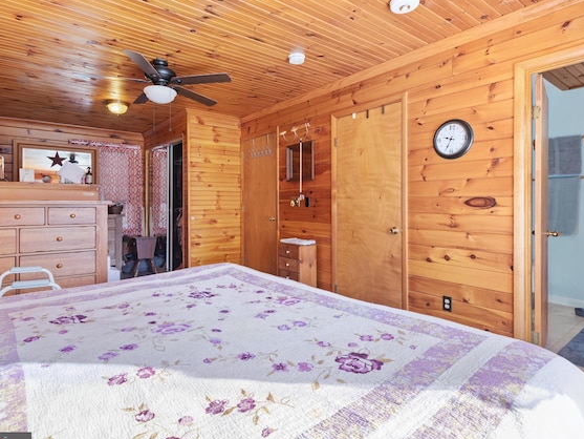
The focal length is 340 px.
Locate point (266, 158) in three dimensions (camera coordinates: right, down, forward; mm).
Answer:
(-341, -826, 4481)

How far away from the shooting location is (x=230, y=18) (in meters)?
2.26

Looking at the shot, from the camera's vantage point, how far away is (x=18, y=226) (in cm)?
236

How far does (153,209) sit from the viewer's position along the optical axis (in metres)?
5.93

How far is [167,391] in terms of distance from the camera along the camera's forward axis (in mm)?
793

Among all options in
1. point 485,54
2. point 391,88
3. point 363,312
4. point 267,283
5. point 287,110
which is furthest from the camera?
point 287,110

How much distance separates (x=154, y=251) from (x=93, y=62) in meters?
3.29

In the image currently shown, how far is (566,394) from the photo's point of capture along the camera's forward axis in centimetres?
82

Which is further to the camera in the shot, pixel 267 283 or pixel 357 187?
pixel 357 187

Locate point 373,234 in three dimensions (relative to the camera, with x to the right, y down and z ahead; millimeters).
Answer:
(761, 138, 3177)

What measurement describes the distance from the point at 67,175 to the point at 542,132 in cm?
577

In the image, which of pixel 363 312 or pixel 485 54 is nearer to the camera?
pixel 363 312

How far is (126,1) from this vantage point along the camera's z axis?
2033mm

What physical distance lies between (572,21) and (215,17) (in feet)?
7.33

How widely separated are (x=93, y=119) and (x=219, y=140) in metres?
2.02

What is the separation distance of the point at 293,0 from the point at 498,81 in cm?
151

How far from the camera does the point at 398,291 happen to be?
2978 millimetres

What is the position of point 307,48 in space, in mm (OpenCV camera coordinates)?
(128, -1406, 2731)

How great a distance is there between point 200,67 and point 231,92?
29.9 inches

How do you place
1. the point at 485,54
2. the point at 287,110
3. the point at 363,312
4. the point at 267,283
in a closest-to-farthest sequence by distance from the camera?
1. the point at 363,312
2. the point at 267,283
3. the point at 485,54
4. the point at 287,110

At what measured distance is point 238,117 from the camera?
15.9 feet

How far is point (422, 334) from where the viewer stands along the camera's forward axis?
1148mm

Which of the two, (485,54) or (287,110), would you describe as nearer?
(485,54)
